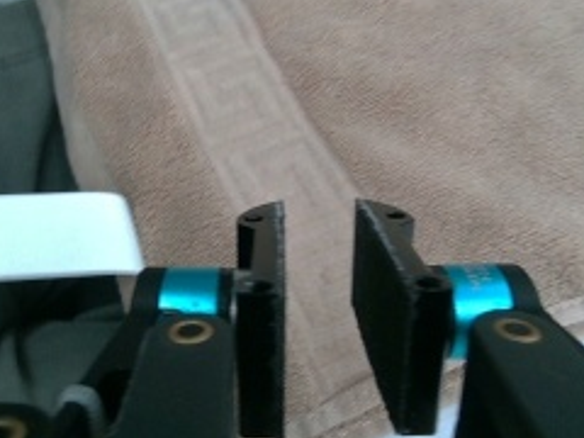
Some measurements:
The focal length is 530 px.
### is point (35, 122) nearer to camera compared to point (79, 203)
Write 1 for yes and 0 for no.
0

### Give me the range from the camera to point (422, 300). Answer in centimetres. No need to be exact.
approx. 8 cm

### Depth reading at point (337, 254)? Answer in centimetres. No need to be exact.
approx. 18 cm

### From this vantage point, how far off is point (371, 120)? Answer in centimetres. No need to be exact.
approx. 21 cm

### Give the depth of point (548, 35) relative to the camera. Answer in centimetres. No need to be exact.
approx. 23 cm

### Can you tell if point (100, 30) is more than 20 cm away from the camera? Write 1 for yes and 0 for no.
1

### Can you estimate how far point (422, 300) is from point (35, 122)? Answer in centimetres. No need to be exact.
approx. 32 cm

